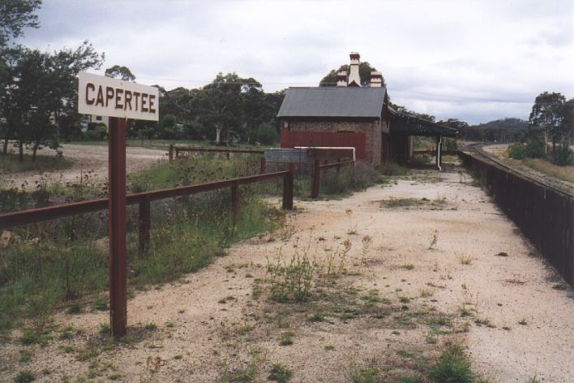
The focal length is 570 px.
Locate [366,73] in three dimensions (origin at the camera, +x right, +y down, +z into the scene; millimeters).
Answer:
(9210, -13604, 66000)

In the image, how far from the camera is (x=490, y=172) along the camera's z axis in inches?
678

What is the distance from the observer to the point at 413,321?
493 cm

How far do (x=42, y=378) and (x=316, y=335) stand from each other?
2.02 meters

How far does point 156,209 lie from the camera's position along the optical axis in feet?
32.4

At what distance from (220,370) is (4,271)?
3099mm

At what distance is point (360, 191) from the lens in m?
17.1

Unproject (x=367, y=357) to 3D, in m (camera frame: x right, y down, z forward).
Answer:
(0.58, 1.20, 4.12)

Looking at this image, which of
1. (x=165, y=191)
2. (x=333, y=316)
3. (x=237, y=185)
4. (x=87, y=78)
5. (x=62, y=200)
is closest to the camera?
(x=87, y=78)

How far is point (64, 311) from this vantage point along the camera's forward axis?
16.6 ft

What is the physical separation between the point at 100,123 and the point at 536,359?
4641 cm

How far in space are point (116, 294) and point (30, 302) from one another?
1175 mm

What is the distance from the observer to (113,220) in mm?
4387

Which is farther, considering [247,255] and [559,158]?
[559,158]

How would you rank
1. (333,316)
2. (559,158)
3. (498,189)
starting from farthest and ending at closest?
(559,158)
(498,189)
(333,316)

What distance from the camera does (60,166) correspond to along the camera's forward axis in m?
23.9

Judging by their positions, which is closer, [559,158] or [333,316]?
[333,316]

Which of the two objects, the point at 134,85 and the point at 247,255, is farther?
the point at 247,255

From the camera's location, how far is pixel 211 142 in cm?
5594

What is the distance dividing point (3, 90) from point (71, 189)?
12201 mm

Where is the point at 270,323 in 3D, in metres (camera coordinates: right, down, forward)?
(-0.14, 1.12, 4.84)

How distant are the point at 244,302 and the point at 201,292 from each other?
56 centimetres

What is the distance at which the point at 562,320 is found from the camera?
5098mm
